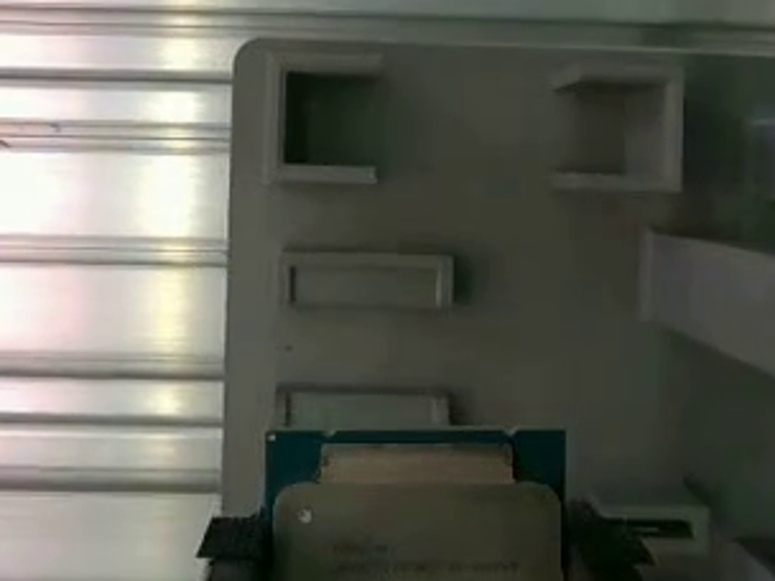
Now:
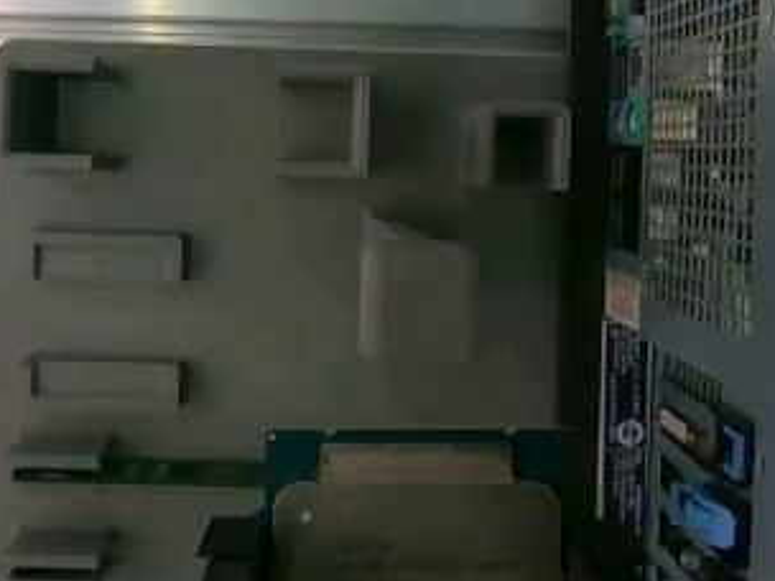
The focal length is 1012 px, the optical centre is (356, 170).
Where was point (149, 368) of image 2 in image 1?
[413, 401]
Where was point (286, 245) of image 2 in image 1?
[556, 265]
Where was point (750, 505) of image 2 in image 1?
out of view
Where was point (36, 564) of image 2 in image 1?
out of view
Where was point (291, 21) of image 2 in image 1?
[557, 19]
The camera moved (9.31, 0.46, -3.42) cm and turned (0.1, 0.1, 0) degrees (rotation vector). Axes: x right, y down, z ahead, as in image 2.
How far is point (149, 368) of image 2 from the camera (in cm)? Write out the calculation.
Same point in image 1: (413, 401)
Lens distortion: small
Without the rotation = (413, 401) rotated by (-0.1, -0.1, 0) degrees = (411, 403)
Shift in x = 411 − 149 = 262 px
Pixels from centre = 411 − 356 = 55 px
Depth = (focal length × move right − pixels from centre × move ahead) ÷ shift = (1012 × 9.31 − 55 × (-3.42)) ÷ 262 = (9421.72 − (-188.1)) ÷ 262 = 9609.82 ÷ 262 = 36.7 cm
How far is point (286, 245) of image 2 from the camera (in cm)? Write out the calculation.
Same point in image 1: (556, 265)
Lens distortion: small
Without the rotation = (556, 265) rotated by (-0.1, -0.1, 0) degrees = (554, 267)
Shift in x = 554 − 286 = 268 px
Pixels from centre = 554 − 356 = 198 px
Depth = (focal length × move right − pixels from centre × move ahead) ÷ shift = (1012 × 9.31 − 198 × (-3.42)) ÷ 268 = (9421.72 − (-677.16)) ÷ 268 = 10098.88 ÷ 268 = 37.7 cm
